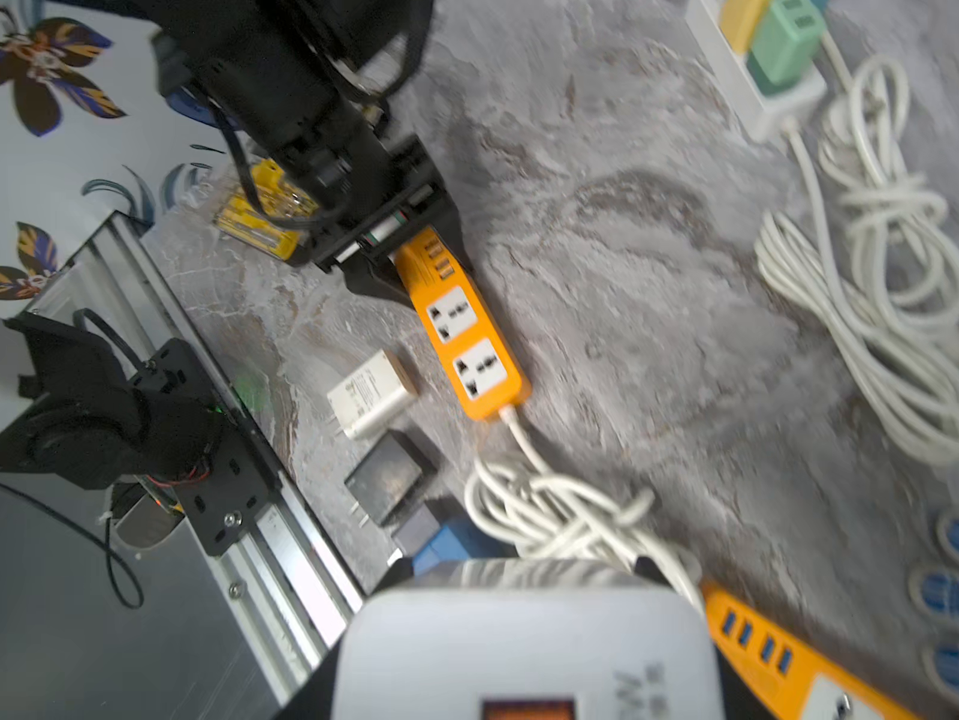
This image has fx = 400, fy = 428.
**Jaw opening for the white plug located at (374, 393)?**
Around 6.3 centimetres

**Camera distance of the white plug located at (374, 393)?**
Around 32.2 centimetres

